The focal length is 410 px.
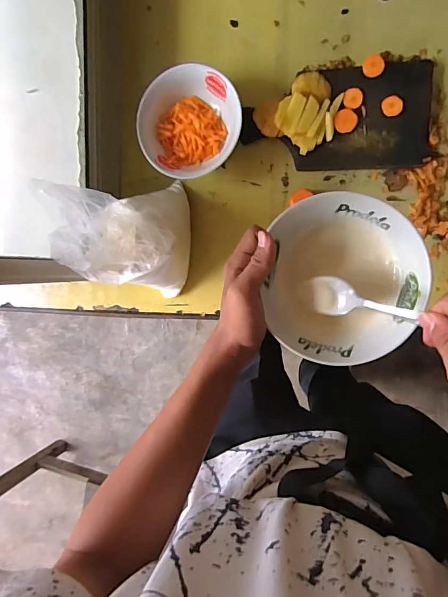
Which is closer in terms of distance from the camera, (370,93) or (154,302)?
(370,93)

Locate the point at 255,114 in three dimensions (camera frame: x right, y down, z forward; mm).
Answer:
(47, -276, 620)

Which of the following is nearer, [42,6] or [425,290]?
[425,290]

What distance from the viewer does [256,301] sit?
0.384 metres

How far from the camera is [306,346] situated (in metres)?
0.404

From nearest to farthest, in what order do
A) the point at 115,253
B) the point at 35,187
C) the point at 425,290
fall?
the point at 425,290, the point at 35,187, the point at 115,253

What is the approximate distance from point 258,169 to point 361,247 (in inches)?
11.39

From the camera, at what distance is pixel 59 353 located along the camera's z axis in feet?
5.557

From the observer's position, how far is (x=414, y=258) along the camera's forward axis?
37.9 cm

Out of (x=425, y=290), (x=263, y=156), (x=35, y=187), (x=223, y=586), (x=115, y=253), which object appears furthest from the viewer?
(x=263, y=156)

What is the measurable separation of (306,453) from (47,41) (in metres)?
0.680

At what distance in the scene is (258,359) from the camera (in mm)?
871

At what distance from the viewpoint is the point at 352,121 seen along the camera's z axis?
1.946 feet

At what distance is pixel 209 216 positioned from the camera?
660mm

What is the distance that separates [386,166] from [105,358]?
4.369 ft

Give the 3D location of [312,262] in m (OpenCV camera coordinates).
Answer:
(0.089, -0.036, 0.417)

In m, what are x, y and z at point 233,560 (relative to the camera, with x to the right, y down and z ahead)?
(0.006, 0.181, 0.286)

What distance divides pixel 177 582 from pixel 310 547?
9.8cm

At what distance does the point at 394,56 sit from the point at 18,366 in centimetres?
175.2

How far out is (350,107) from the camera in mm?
596

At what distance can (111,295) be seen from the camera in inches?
28.49

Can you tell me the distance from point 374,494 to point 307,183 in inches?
16.98

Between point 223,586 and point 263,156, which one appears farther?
point 263,156
